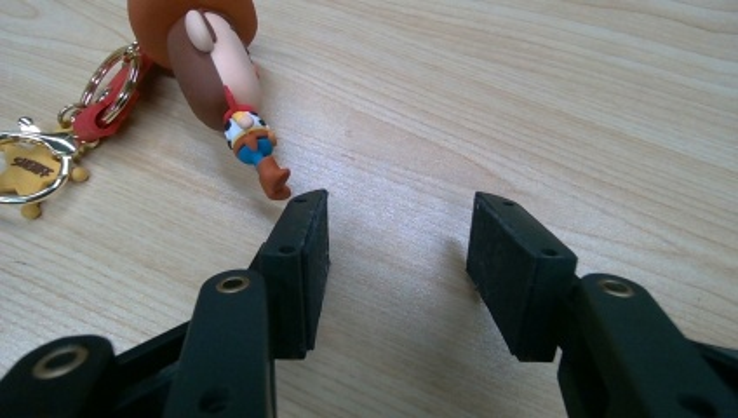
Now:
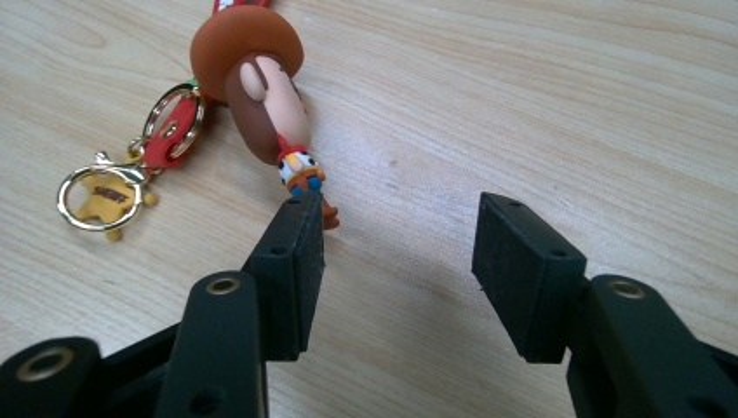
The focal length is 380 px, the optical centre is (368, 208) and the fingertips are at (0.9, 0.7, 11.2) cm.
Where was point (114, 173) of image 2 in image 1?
[38, 142]
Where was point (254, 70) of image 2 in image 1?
[201, 19]
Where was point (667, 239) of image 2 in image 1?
[636, 205]
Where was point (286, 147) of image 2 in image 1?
[234, 104]
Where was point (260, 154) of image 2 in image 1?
[206, 116]
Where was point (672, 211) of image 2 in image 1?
[639, 178]
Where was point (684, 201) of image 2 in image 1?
[650, 167]
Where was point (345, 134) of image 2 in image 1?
[299, 105]
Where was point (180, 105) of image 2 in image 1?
[119, 73]
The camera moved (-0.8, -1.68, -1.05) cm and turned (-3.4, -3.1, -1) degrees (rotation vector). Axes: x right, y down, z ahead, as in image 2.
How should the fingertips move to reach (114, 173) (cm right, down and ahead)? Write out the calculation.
Same point in image 1: (38, 142)
Lens distortion: small
Corrected for the turn = (38, 142) rotated by (3.4, 3.1, 1) degrees = (70, 117)
Parallax in y = 117 - 173 = -56 px
Pixels from centre = 117 - 208 = -91 px
Depth = (focal length · move down - pixels from centre · move ahead) / parallax = (380 · (-1.68) - (-91) · (-1.05)) / (-56) = (-638.4 - 95.55) / (-56) = -733.95 / (-56) = 13.1 cm
Right of the camera = (x - centre x) · depth / focal length = (114 - 368) · 13.1 / 380 = -8.8 cm
Down from the camera = (y - centre y) · depth / focal length = (173 - 208) · 13.1 / 380 = -1.2 cm
From the fingertips = (right, down, depth) - fingertips = (-8.8, -1.2, 13.1) - (0.9, 0.7, 11.2) = (-9.7, -1.9, 1.9) cm
Between the fingers? no
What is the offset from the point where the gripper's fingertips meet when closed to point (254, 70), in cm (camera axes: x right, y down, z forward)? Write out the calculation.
Same point in image 1: (201, 19)
Lens distortion: small
Corrected for the turn = (201, 19) rotated by (3.4, 3.1, 1) degrees = (224, -8)
Parallax in y = -8 - 70 = -78 px
Pixels from centre = -8 - 208 = -216 px
Depth = (focal length · move down - pixels from centre · move ahead) / parallax = (380 · (-1.68) - (-216) · (-1.05)) / (-78) = (-638.4 - 226.8) / (-78) = -865.2 / (-78) = 11.1 cm
Right of the camera = (x - centre x) · depth / focal length = (254 - 368) · 11.1 / 380 = -3.3 cm
Down from the camera = (y - centre y) · depth / focal length = (70 - 208) · 11.1 / 380 = -4.0 cm
From the fingertips = (right, down, depth) - fingertips = (-3.3, -4.0, 11.1) - (0.9, 0.7, 11.2) = (-4.2, -4.7, -0.1) cm
Between the fingers? no
